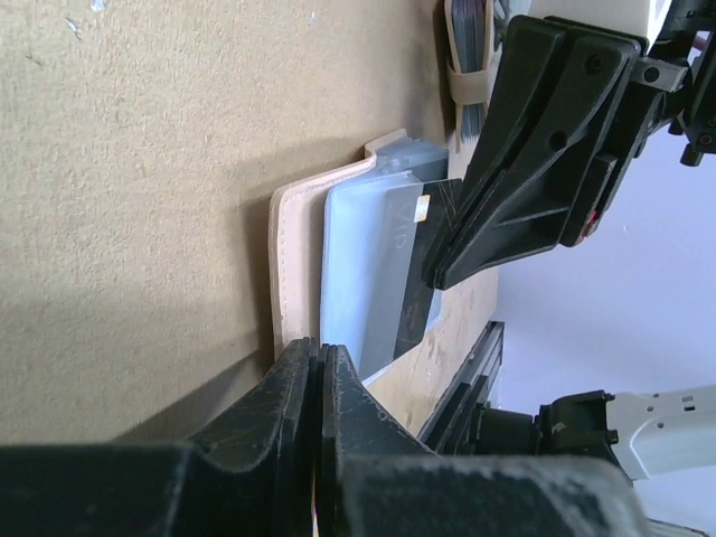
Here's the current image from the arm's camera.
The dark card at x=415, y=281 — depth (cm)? around 22.8 centimetres
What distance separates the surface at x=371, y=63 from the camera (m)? around 0.223 metres
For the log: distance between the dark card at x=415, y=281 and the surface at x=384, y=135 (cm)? around 7.3 centimetres
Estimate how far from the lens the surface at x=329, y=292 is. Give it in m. around 0.163 metres
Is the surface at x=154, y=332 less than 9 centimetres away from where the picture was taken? no
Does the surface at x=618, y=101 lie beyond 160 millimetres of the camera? yes
